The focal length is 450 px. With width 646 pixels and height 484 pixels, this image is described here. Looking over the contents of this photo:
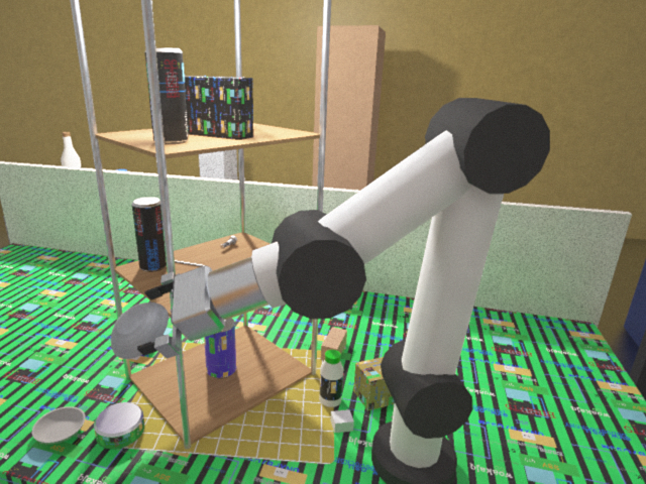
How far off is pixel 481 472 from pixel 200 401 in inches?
20.47

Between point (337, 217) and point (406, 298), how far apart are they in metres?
0.834

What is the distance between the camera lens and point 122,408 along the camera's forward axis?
80.2 centimetres

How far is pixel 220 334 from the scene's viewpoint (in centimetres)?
89.8

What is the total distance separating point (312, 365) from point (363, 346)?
0.172m

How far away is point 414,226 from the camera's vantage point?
56.5 centimetres

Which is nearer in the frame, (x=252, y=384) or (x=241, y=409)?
(x=241, y=409)

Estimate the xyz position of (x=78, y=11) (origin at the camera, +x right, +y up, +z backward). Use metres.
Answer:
(-0.383, 0.361, -0.674)

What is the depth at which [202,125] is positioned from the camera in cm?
74.0

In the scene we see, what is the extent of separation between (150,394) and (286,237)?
1.785 feet

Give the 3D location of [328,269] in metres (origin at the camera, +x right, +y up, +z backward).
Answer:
(0.006, -0.032, -0.522)

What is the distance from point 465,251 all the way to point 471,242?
1.4 centimetres

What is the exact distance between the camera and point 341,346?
105.2cm

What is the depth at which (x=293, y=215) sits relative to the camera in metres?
0.603

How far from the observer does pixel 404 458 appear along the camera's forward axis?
0.734 meters

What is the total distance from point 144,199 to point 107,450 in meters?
0.449

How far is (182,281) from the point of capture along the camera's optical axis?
0.587m

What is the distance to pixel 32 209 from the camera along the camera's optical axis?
1516 millimetres

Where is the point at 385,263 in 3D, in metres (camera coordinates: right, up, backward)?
(0.178, -0.063, -1.320)
